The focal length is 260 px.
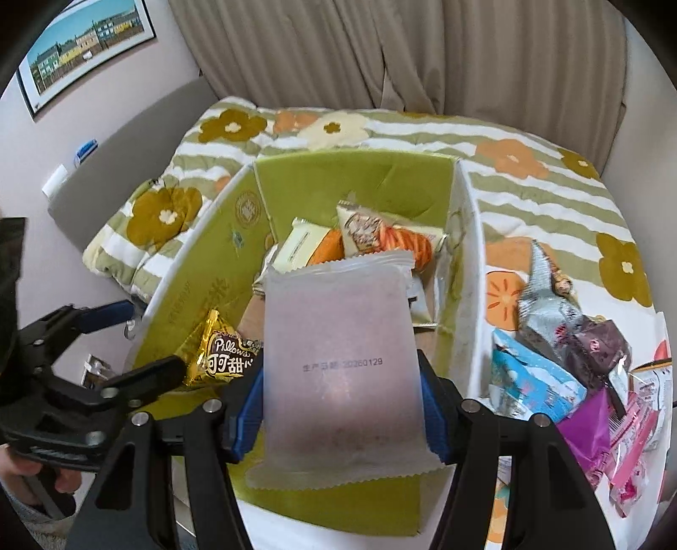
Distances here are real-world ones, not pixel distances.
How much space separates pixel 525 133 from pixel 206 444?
49.62 inches

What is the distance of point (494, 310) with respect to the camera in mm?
253

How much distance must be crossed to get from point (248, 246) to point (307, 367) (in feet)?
0.802

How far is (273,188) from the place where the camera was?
11.87 inches

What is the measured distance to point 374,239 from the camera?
0.745ft

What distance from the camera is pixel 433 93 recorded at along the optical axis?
85.2 cm

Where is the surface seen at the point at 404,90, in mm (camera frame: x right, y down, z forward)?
(283, -863, 855)

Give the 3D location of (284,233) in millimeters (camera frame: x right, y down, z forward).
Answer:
(-74, -76, 344)

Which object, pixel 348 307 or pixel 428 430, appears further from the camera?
pixel 348 307

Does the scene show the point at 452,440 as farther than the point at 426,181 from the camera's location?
No

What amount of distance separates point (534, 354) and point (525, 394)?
0.036 metres

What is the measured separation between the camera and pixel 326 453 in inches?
3.36

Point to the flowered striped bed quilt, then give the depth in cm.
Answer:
[529,140], 69.1 cm

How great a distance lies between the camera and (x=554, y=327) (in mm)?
165

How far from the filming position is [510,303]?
252 mm

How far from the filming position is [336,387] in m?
0.093

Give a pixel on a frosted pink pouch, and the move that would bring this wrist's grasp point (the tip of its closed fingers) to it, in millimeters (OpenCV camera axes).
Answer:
(339, 360), offset (-1, -9, -32)

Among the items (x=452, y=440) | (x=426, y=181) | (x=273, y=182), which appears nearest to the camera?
(x=452, y=440)

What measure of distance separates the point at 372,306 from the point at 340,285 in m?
0.017
